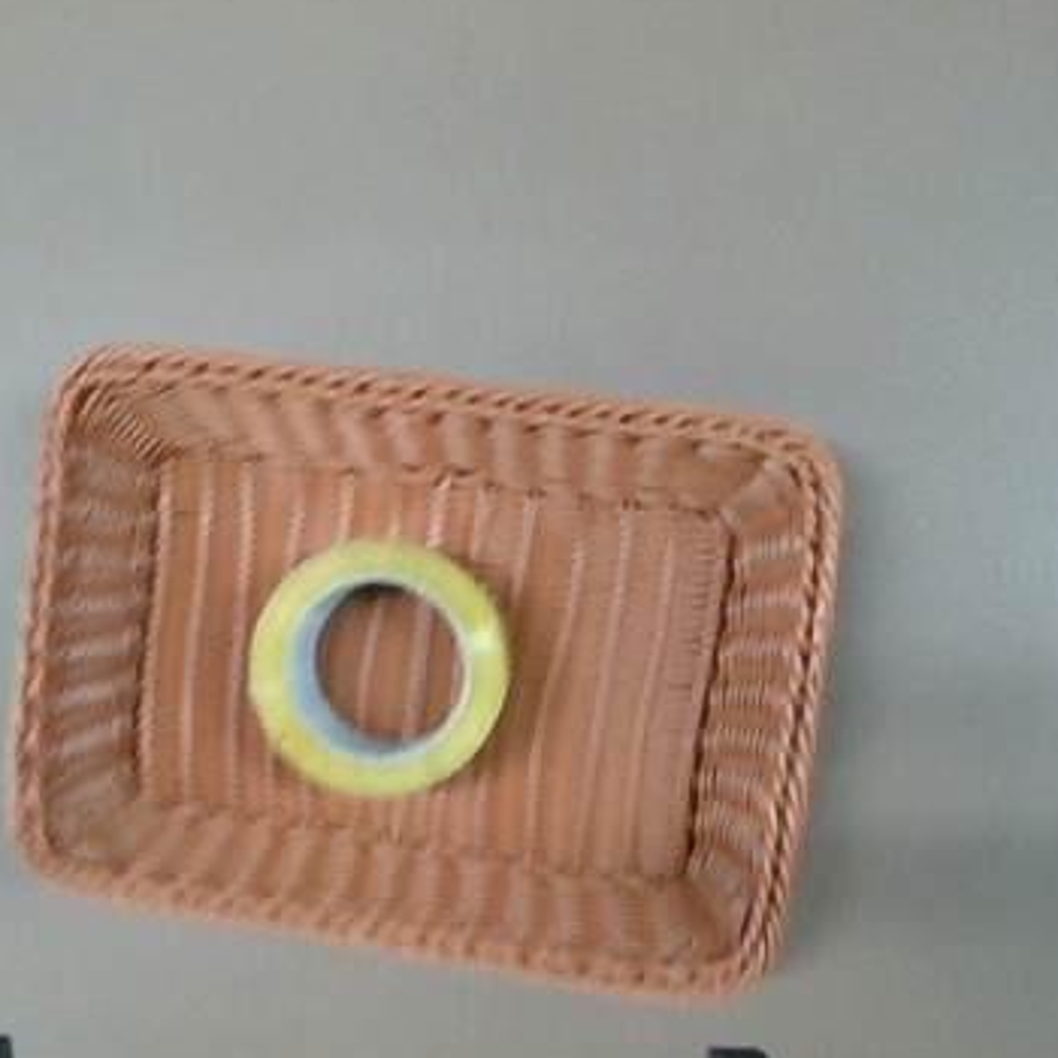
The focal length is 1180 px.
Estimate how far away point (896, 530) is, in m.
0.530
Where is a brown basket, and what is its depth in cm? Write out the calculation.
Position in the image: (651, 542)
Opposite edges: (24, 623), (813, 716)
Size in pixels = sqrt((813 - 24)^2 + (716 - 623)^2) = 794 px
True size ≈ 34.3 cm
Depth = focal length * true size / size in pixels = 1180 * 34.3 / 794 = 51.0 cm
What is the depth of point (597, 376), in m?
0.543
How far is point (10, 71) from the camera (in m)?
0.569
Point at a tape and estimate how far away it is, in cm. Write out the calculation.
Position in the image: (309, 733)
Opposite edges: (249, 669), (509, 669)
Size in pixels = 509 - 249 = 260 px
True size ≈ 11.8 cm
Depth = focal length * true size / size in pixels = 1180 * 11.8 / 260 = 53.6 cm
